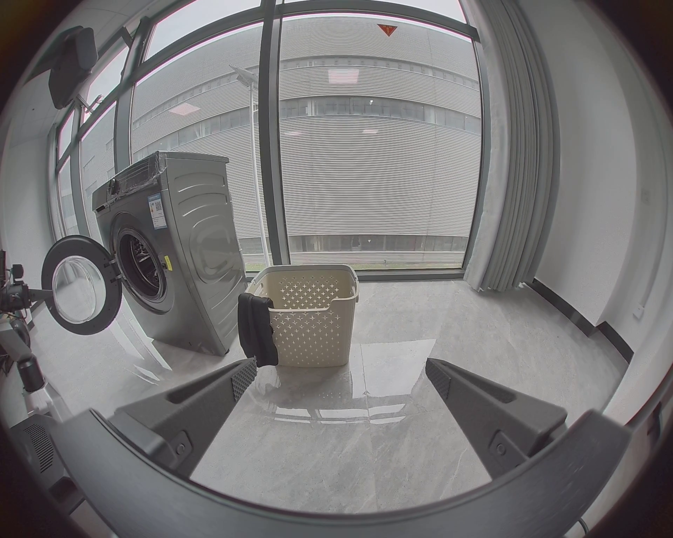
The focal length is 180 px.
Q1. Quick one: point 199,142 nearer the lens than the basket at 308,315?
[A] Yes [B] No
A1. [B]

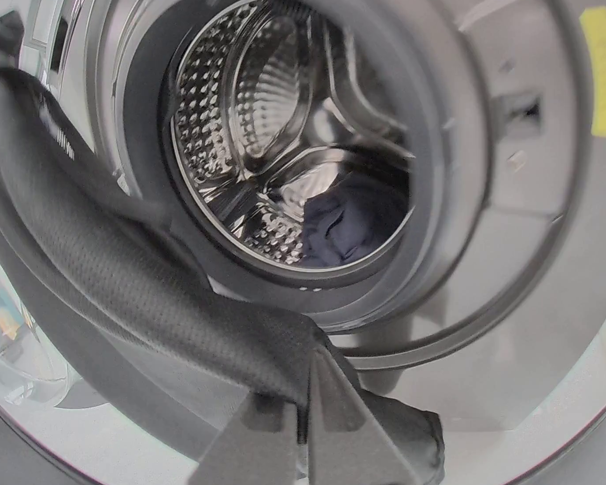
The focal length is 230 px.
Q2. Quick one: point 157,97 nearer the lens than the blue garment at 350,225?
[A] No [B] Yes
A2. [B]

